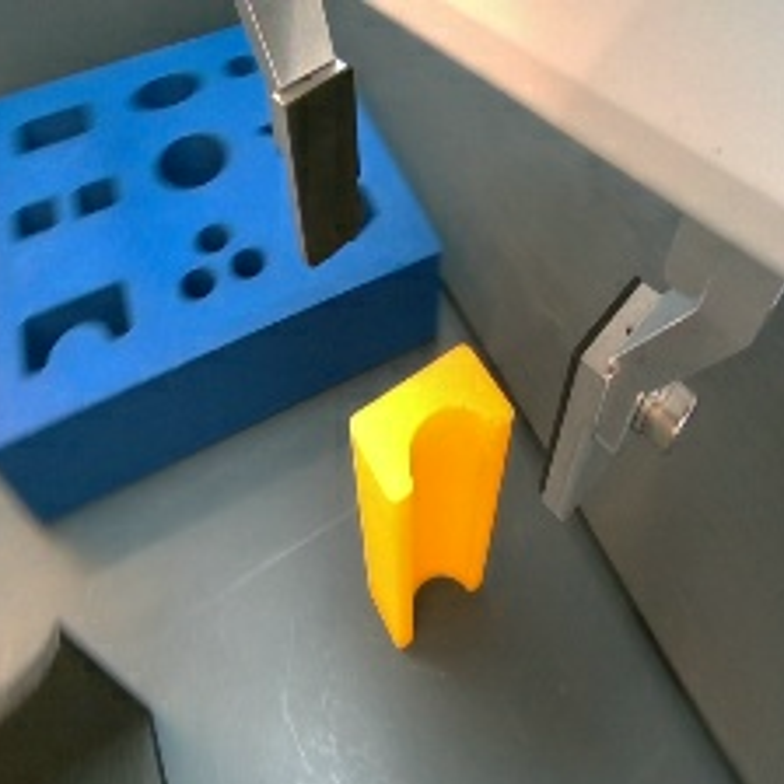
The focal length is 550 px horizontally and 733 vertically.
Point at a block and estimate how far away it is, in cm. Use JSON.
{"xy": [145, 295], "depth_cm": 27.4}
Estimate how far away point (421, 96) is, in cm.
35.9
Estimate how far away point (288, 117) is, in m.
0.122
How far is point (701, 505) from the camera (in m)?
0.230
